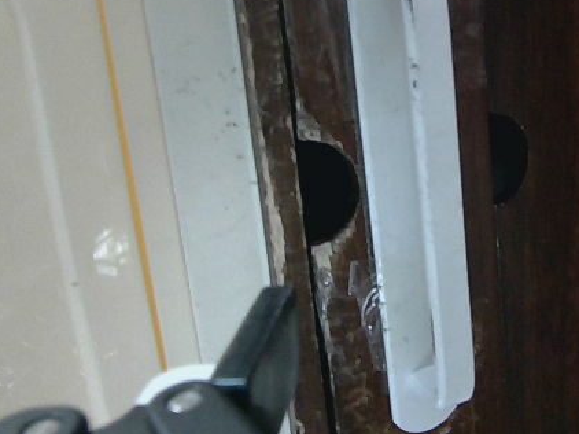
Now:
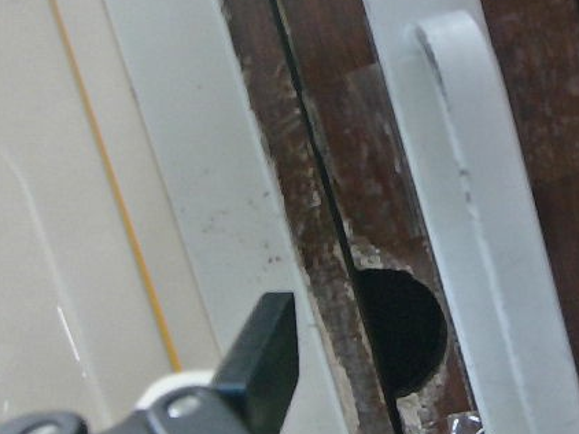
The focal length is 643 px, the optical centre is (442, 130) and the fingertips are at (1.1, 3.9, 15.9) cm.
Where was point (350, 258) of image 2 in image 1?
[296, 130]
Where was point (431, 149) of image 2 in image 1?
[373, 55]
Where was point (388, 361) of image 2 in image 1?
[312, 215]
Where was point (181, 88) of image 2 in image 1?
out of view
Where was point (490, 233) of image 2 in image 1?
[426, 111]
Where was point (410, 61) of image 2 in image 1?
out of view
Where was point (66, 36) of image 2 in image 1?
out of view
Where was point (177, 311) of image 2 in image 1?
[144, 158]
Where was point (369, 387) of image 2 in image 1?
[296, 234]
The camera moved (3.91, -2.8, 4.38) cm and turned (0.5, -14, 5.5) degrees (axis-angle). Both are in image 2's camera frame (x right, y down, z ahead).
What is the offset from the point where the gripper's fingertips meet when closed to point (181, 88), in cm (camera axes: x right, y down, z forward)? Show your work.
Same point in image 1: out of view, so can't triangulate
Estimated depth ≈ 16.6 cm
Right of the camera = (x - centre x) · depth / focal length = (181 - 442) · 16.6 / 643 = -6.7 cm
Down from the camera = (y - centre y) · depth / focal length = (88 - 130) · 16.6 / 643 = -1.1 cm
Offset = (right, down, depth) - fingertips = (-6.7, -1.1, 16.6) - (1.1, 3.9, 15.9) = (-7.8, -5.0, 0.7) cm
Between the fingers? no
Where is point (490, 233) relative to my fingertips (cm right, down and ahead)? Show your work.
Same point in image 1: (426, 111)
Lens distortion: small
Without the rotation = (426, 111) rotated by (-0.5, 14, -5.5) degrees = (584, 110)
Shift in y = 110 - 233 = -123 px
Pixels from centre = 110 - 130 = -20 px
Depth = (focal length · move down - pixels from centre · move ahead) / shift = (643 · (-2.8) - (-20) · 4.38) / (-123) = (-1800.4 - (-87.6)) / (-123) = -1712.8 / (-123) = 13.9 cm
Right of the camera = (x - centre x) · depth / focal length = (490 - 442) · 13.9 / 643 = 1.0 cm
Down from the camera = (y - centre y) · depth / focal length = (233 - 130) · 13.9 / 643 = 2.2 cm
Offset = (right, down, depth) - fingertips = (1.0, 2.2, 13.9) - (1.1, 3.9, 15.9) = (-0.1, -1.7, -2.0) cm
Between the fingers? no
